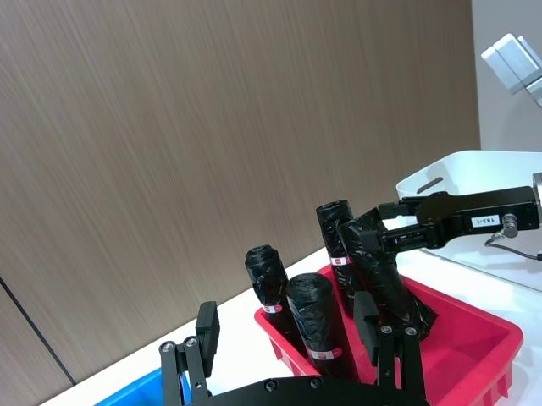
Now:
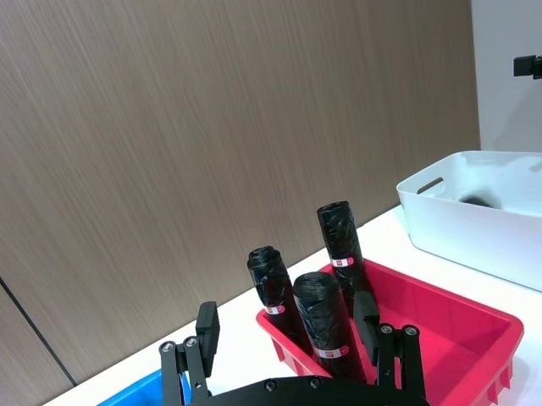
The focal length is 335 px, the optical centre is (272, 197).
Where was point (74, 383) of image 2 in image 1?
[73, 382]
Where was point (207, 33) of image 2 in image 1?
[206, 31]
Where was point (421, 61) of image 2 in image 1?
[422, 59]
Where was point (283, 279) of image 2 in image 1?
[280, 278]
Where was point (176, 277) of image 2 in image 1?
[175, 276]
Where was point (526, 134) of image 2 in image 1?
[527, 132]
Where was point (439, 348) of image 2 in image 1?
[436, 351]
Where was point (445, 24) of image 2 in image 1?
[447, 21]
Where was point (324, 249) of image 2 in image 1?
[324, 249]
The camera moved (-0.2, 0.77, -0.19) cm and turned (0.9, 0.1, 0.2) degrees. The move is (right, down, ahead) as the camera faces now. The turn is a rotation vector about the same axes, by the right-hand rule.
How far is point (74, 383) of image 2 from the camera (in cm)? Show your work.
Match in image 1: (73, 382)
Lens distortion: small
With the camera's turn undone = (73, 382) rotated by (-0.9, -0.1, -0.2) degrees = (71, 390)
Shift in y = 390 - 383 = 7 px, too small to triangulate
Estimated depth ≈ 50.4 cm
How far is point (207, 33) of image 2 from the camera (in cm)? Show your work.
Match in image 1: (206, 31)
Lens distortion: small
With the camera's turn undone = (206, 31) rotated by (-0.9, -0.1, -0.2) degrees = (205, 38)
Shift in y = 38 - 33 = 5 px, too small to triangulate
Estimated depth ≈ 50.7 cm
